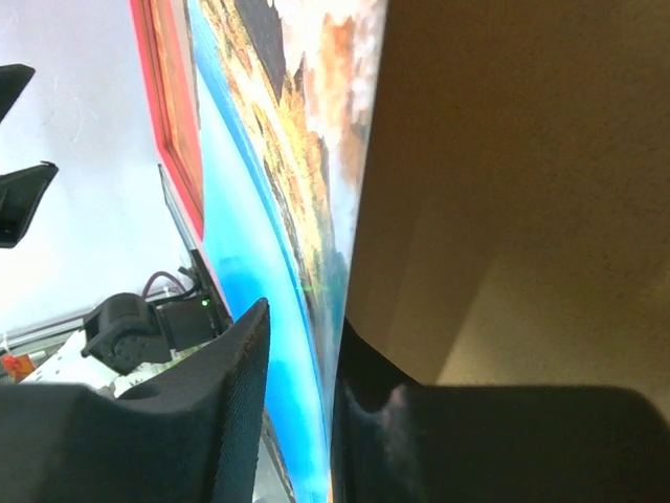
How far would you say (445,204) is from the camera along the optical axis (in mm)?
131

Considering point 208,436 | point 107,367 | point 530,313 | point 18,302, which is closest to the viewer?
point 208,436

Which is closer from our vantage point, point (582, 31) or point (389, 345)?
point (582, 31)

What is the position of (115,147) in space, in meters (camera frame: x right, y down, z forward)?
(-0.348, -0.165, 0.694)

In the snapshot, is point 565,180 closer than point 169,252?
Yes

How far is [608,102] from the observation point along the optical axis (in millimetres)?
84

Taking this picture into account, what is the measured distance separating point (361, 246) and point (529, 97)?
9.6 cm

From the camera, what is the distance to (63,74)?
0.596 meters

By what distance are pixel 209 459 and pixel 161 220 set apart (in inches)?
32.08

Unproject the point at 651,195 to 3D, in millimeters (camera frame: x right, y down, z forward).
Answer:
(56, -10, 82)

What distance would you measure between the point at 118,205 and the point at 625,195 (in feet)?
2.635

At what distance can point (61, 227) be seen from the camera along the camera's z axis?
2.404ft

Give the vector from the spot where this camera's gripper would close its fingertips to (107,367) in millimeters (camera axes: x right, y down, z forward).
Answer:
(-248, 114, 353)

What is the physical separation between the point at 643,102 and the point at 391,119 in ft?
0.246

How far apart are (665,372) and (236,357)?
0.084 meters

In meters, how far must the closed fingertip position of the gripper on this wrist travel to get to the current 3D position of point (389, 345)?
0.054

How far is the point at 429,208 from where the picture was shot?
138 millimetres

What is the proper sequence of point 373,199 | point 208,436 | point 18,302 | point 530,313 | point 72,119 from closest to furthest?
point 208,436 → point 530,313 → point 373,199 → point 72,119 → point 18,302

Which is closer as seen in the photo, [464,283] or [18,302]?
[464,283]

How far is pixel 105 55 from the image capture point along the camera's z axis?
606 millimetres

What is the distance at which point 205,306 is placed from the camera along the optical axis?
554 mm

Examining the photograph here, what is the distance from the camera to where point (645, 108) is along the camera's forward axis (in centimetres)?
7.9

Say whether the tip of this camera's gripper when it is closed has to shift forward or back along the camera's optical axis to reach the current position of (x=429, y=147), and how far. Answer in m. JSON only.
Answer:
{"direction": "back", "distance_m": 0.018}

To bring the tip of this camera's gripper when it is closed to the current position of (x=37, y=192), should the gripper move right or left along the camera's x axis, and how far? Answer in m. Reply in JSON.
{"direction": "left", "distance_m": 0.212}

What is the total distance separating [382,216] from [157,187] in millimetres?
702

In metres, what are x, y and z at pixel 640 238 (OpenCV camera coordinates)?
(0.057, -0.002, 0.086)

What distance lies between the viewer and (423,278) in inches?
5.93
